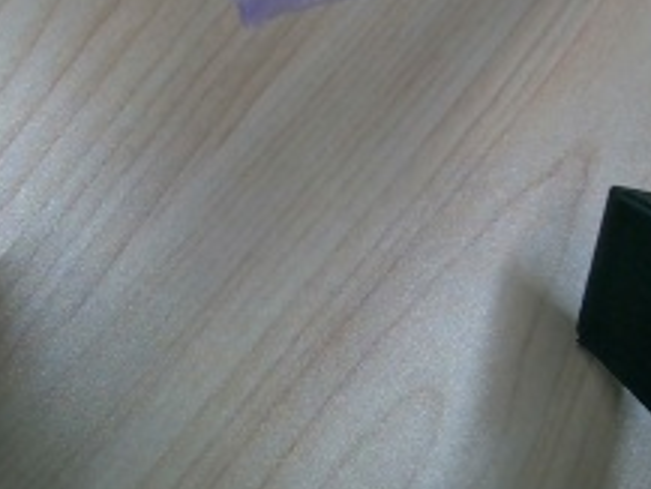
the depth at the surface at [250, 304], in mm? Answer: Roughly 97mm.
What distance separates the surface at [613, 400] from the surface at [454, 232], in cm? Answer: My estimate is 3.2cm.
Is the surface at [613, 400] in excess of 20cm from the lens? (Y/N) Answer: N
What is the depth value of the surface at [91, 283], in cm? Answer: Roughly 9.4cm from the viewpoint.
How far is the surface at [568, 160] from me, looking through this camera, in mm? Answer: 115mm from the camera.
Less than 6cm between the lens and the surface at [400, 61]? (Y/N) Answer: N
